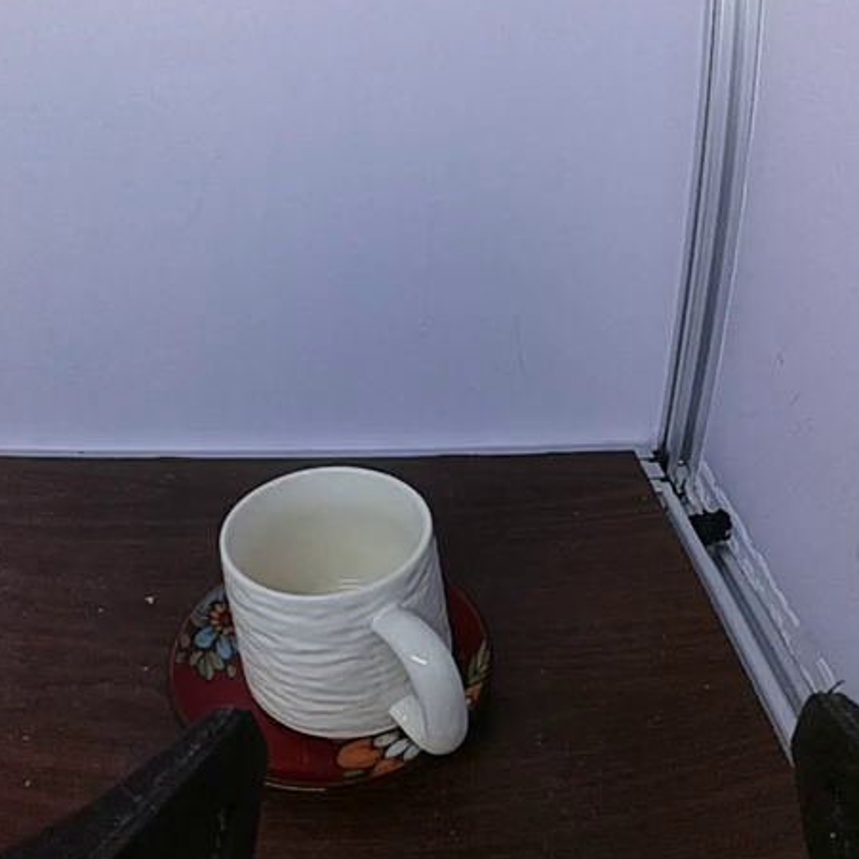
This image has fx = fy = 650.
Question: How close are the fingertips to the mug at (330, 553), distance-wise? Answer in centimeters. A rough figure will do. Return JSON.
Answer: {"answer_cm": 21}

